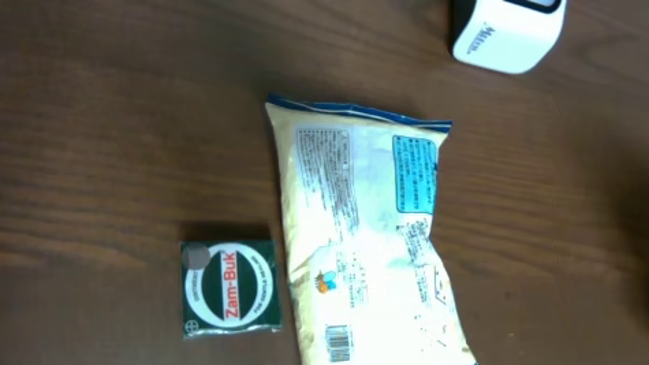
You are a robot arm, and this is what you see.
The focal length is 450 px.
Input: What does the small green square Zam-Buk tin measure across?
Output: Roughly 5.9 centimeters
Input: What's the camera's distance to the small green square Zam-Buk tin?
Output: Roughly 29.5 centimeters
Input: Give the 3D distance separating the small green square Zam-Buk tin at pixel (230, 268) and the snack bag at pixel (381, 335).
Output: Roughly 11.2 centimeters
Input: Say the depth of the snack bag at pixel (381, 335).
Output: Roughly 30.5 centimeters
